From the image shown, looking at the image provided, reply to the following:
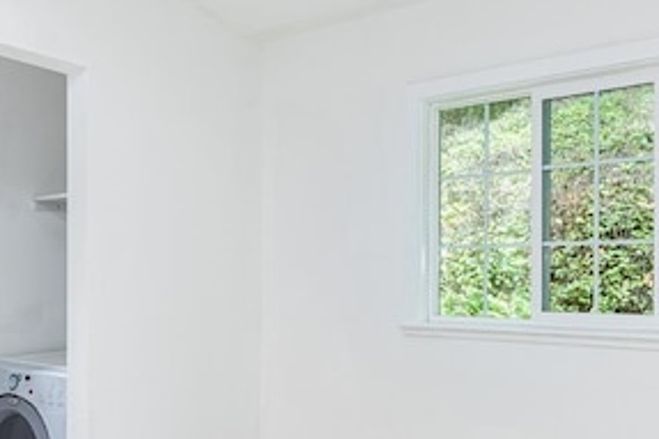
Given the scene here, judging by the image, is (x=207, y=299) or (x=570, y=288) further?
(x=207, y=299)

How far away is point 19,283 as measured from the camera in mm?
3040

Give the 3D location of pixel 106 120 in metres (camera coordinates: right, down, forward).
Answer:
(-0.77, -0.34, 2.42)

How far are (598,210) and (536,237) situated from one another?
22 centimetres

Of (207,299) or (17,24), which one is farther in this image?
(207,299)

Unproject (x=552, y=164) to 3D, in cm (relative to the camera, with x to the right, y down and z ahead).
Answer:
(77, -18, 243)

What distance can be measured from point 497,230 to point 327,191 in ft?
2.38

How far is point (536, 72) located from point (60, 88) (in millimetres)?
2148

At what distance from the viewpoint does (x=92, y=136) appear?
2.36 m

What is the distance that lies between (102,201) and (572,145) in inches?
63.9

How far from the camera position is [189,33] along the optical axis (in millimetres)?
2796

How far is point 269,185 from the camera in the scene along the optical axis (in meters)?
3.09

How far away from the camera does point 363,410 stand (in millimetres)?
2725

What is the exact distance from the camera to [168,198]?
2.64 m

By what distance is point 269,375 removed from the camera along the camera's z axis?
3029 millimetres

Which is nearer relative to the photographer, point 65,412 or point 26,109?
point 65,412

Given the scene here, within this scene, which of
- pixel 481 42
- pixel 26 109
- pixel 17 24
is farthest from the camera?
pixel 26 109

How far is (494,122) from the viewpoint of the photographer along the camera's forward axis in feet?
8.50

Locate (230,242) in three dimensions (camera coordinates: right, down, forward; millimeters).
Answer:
(-421, 104, 2930)

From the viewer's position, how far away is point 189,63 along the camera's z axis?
2.78 meters

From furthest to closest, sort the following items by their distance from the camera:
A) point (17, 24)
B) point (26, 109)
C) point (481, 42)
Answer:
point (26, 109) > point (481, 42) > point (17, 24)

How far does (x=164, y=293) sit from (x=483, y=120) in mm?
1359

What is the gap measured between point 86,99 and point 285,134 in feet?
3.06
